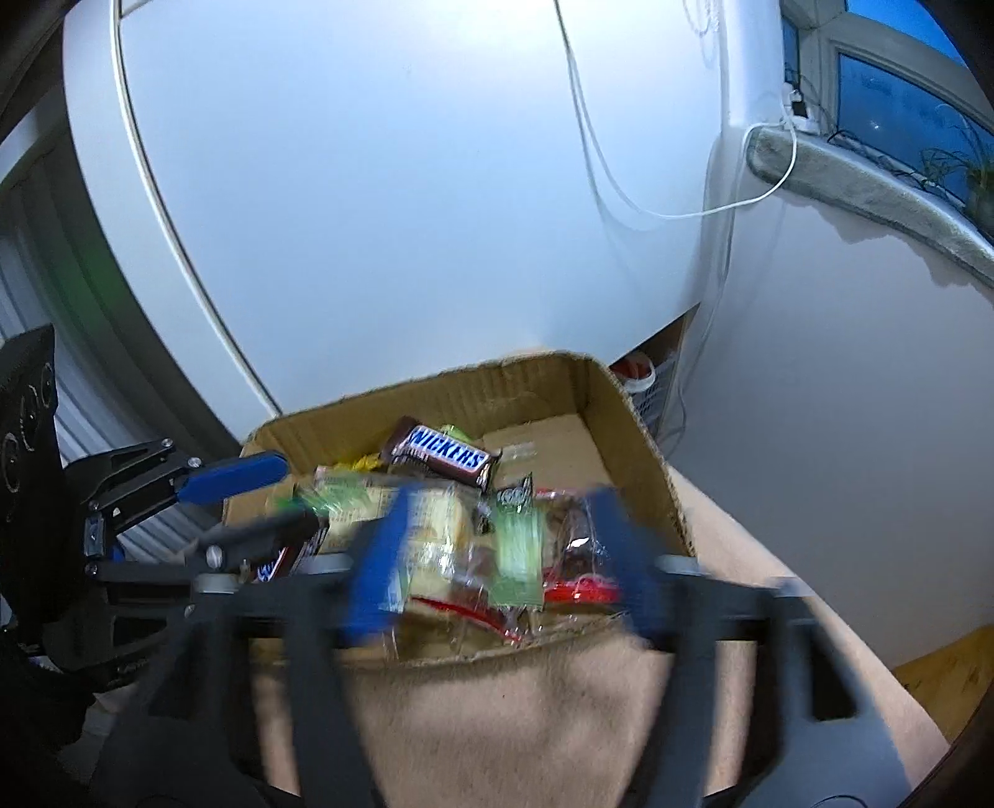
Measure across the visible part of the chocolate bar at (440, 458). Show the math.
True span: about 7.2 cm
Opposite edges: (391, 436), (489, 480)
Span in pixels = sqrt((489 - 391)^2 + (480 - 436)^2) = 107 px
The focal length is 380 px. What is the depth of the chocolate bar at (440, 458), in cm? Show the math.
Distance = focal length * true span / span in pixels = 380 * 7.2 / 107 = 25.6 cm
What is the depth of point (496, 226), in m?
0.294
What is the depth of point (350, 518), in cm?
20.4
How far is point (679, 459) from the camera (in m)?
0.855
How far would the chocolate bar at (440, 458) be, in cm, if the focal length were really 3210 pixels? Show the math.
Distance = focal length * true span / span in pixels = 3210 * 7.2 / 107 = 216.0 cm
